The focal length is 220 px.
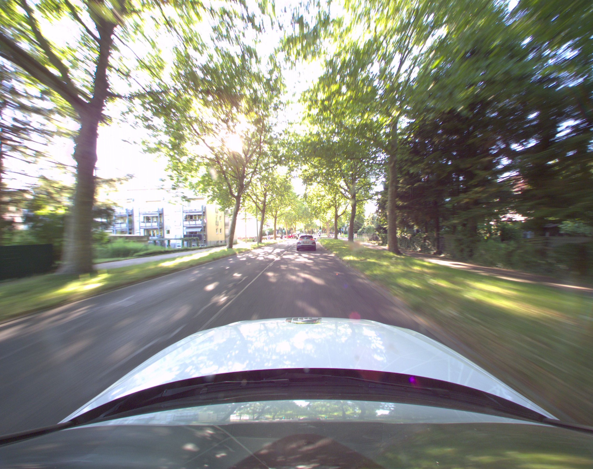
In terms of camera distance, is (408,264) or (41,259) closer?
(408,264)

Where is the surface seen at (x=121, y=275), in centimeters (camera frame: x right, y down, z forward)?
(-633, 148, 783)

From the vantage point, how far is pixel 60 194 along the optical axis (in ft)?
44.2

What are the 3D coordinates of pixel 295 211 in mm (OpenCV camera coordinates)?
(-1167, -5011, 53061)

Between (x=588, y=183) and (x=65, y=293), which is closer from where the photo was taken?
(x=65, y=293)

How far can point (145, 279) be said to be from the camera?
7699 mm

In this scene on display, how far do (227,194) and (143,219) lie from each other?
29386 millimetres

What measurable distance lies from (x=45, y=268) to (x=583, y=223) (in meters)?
25.9

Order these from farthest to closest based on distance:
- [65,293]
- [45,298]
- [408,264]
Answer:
[408,264]
[65,293]
[45,298]

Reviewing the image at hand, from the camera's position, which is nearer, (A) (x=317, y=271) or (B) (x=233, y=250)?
(A) (x=317, y=271)

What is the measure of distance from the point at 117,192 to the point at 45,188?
308cm

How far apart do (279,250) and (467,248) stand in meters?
14.9

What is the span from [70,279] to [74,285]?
1.48 metres

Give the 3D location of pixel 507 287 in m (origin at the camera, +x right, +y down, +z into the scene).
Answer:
(4.79, 1.23, 5.13)

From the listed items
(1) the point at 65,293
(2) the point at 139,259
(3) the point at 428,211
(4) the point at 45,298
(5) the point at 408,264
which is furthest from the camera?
(2) the point at 139,259

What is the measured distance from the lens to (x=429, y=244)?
786 inches

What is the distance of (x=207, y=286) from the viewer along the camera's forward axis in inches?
259

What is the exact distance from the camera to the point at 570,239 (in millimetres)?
9894

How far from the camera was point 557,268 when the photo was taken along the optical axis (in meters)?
9.40

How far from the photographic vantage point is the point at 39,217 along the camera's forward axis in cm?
1343

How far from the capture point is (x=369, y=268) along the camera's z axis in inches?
329

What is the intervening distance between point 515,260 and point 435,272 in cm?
771

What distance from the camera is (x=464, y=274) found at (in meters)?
6.86
